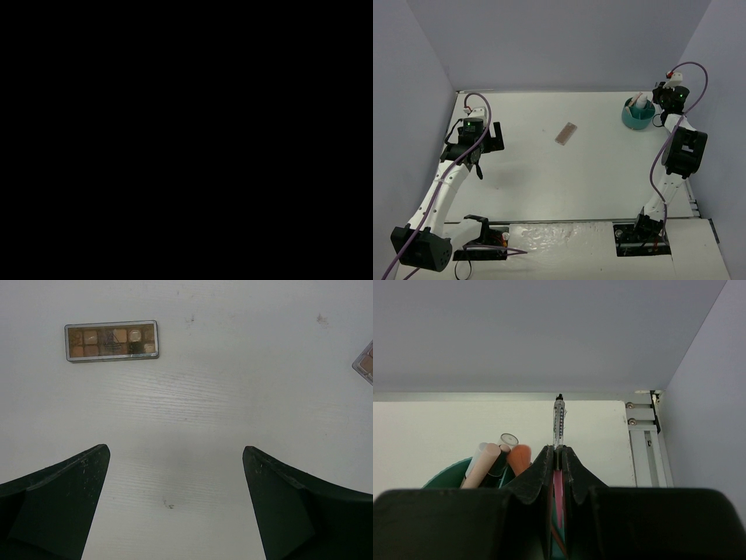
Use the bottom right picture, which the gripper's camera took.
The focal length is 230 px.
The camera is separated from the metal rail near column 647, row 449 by 32.7 cm.
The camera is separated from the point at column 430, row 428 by 33.7 cm.
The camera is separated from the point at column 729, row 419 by 21.9 cm.
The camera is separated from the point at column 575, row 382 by 36.1 cm.
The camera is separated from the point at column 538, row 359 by 32.6 cm.
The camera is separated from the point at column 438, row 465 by 30.7 cm.
